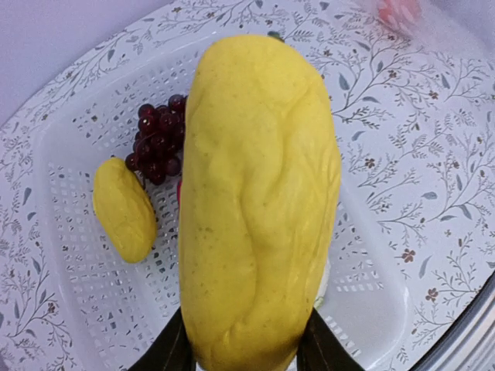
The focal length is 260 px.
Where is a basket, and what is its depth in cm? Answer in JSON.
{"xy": [119, 303], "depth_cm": 23.4}
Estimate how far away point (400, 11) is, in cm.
31.5
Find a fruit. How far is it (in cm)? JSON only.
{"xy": [261, 164], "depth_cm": 5.7}
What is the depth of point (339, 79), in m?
0.34
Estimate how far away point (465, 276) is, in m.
0.24
